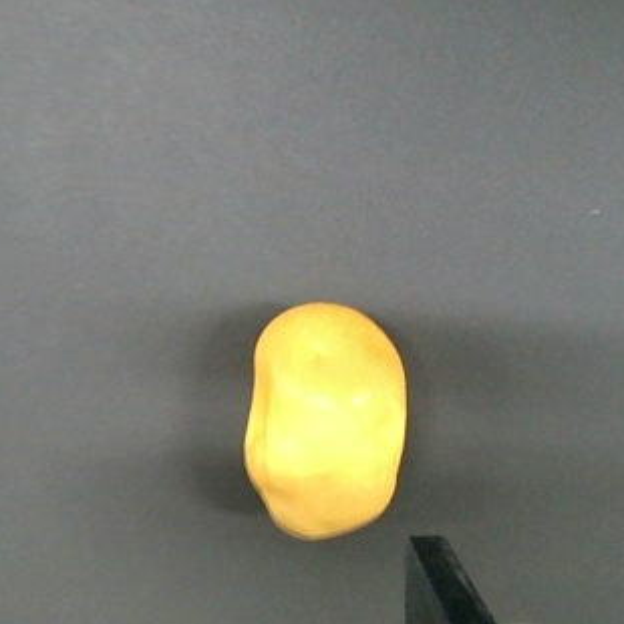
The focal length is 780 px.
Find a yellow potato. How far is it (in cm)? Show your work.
Location: (329, 407)
Edges: (316, 537), (337, 305)
Span in pixels = √((337 - 316)² + (537 - 305)²) = 233 px
Physical span ≈ 8.9 cm
Distance = focal length × physical span / span in pixels = 780 × 8.9 / 233 = 29.8 cm
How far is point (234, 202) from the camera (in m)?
0.327
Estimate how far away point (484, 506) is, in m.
0.345
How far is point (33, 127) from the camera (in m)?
0.324
